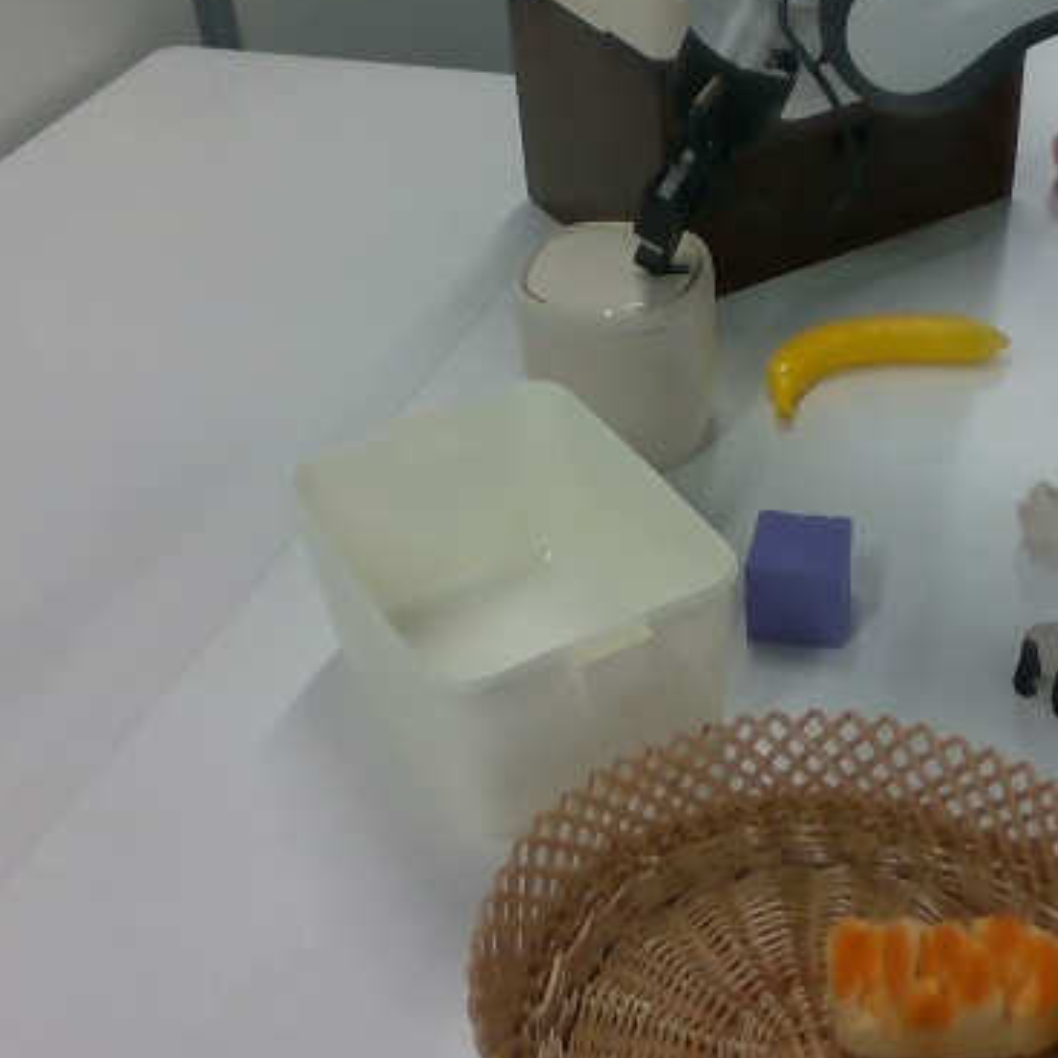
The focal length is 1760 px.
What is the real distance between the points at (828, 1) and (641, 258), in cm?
27.9
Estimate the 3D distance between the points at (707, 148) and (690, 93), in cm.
3.7
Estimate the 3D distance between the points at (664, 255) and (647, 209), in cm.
6.8
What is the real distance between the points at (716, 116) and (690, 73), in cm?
3.0
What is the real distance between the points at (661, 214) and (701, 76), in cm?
9.2
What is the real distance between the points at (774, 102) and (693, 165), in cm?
6.3
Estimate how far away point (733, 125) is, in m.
1.069
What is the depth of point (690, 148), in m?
1.085
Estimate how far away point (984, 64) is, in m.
0.904
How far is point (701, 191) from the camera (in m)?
1.119
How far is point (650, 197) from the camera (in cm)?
108.6
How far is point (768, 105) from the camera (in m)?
1.065
